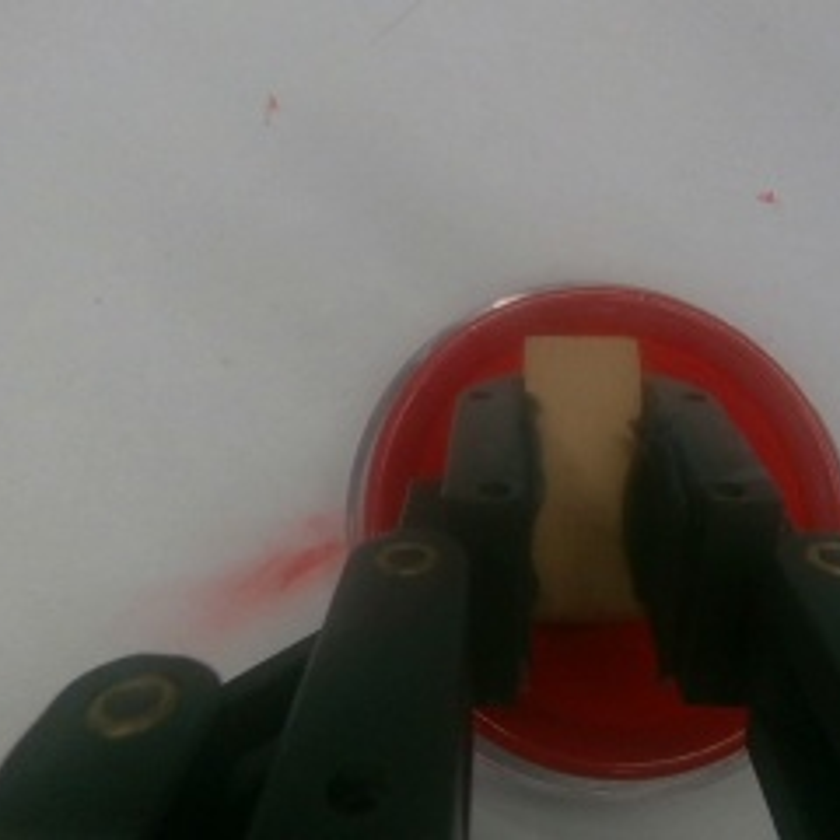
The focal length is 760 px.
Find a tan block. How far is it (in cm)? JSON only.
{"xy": [582, 460], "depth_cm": 9.9}
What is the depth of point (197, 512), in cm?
12.3
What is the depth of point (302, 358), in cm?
13.3
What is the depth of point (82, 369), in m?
0.13
